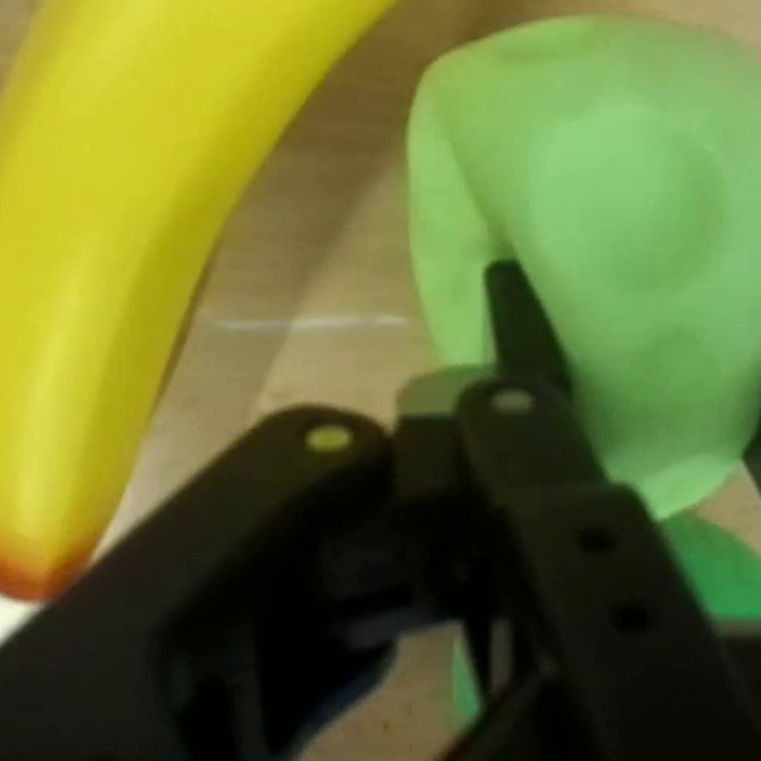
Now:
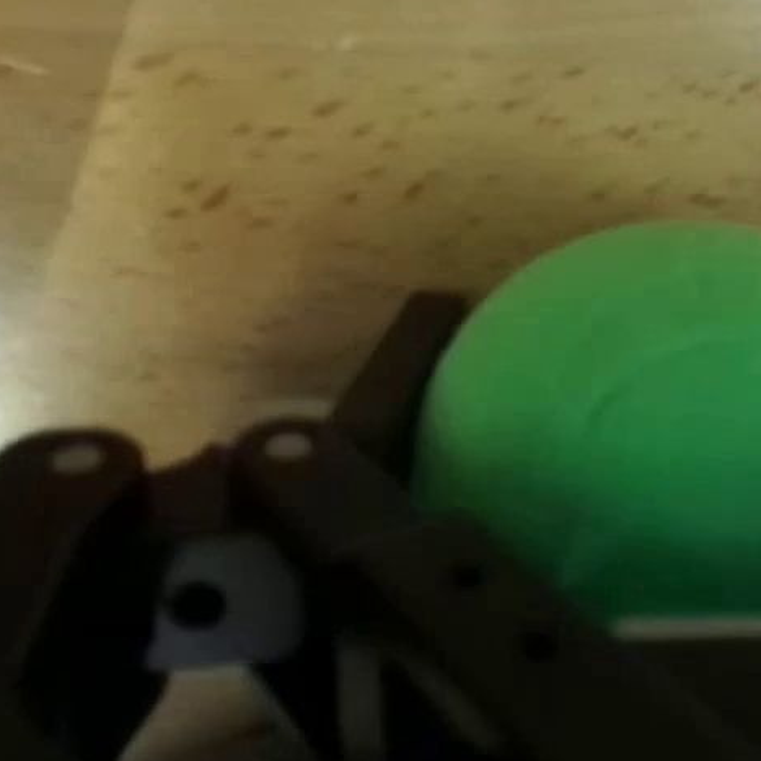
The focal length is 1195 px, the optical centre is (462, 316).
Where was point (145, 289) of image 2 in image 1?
hidden
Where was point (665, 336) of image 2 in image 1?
hidden
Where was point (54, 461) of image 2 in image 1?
on the gripper
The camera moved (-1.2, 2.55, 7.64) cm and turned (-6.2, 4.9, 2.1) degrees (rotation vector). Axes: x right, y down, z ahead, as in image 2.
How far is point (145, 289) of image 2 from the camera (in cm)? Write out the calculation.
Same point in image 1: hidden, so can't triangulate
Depth by eye ~ 15.4 cm
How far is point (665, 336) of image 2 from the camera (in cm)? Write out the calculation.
Same point in image 1: hidden, so can't triangulate
Depth by eye ~ 12.3 cm
